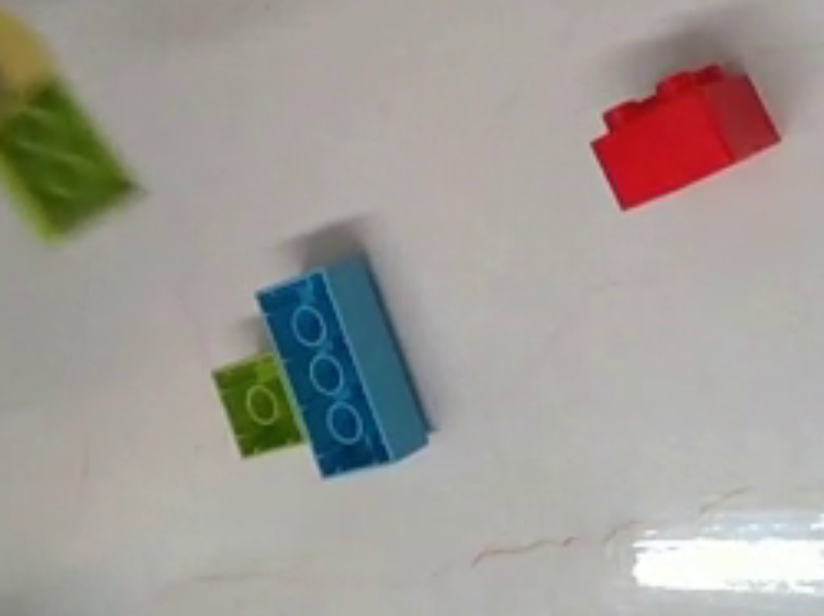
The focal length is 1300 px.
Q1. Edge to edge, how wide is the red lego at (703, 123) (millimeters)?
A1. approx. 24mm

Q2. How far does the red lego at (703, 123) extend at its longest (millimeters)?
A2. approx. 40mm

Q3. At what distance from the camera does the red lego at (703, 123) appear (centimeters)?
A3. approx. 30.2cm

